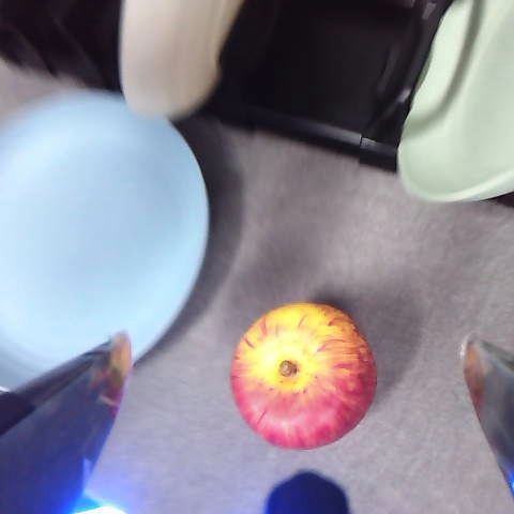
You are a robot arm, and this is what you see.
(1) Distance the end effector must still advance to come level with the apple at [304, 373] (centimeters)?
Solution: 7 centimeters in the pointing direction.
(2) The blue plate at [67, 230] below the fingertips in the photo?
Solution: No.
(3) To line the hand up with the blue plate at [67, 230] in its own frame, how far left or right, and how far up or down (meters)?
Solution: Move 0.16 meters left and 0.03 meters down.
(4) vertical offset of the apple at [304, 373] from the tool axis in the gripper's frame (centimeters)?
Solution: The gripper should go 6 centimeters down.
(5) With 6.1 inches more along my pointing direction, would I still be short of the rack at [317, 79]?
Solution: Yes.
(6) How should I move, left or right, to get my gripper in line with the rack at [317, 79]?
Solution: Right!
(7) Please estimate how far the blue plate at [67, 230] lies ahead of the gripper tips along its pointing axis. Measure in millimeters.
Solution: That'd be 202 millimeters.
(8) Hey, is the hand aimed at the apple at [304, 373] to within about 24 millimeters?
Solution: No.
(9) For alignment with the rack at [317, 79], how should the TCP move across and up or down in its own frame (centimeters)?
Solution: Move the gripper 1 centimeter right and 7 centimeters up.
